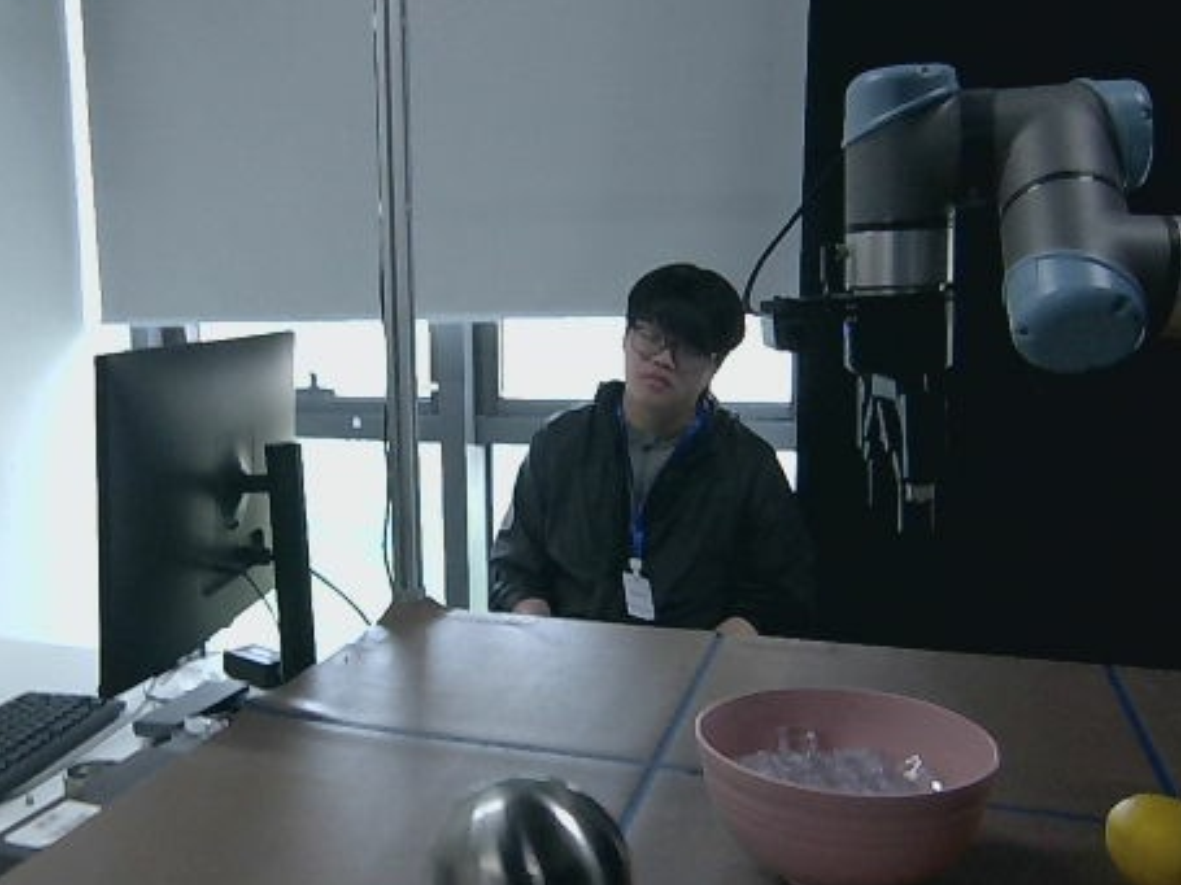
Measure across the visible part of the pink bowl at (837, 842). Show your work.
Physical size ≈ 17.0 cm
Opposite edges: (709, 794), (987, 794)
Size in the image = 987 − 709 = 278 px
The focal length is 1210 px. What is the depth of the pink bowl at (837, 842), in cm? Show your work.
Distance = focal length × physical size / size in the image = 1210 × 17.0 / 278 = 74.0 cm
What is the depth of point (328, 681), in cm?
125.5
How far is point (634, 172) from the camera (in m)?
2.493
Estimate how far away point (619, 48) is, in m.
2.458
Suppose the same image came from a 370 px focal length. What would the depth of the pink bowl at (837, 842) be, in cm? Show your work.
Distance = focal length × physical size / size in the image = 370 × 17.0 / 278 = 22.6 cm
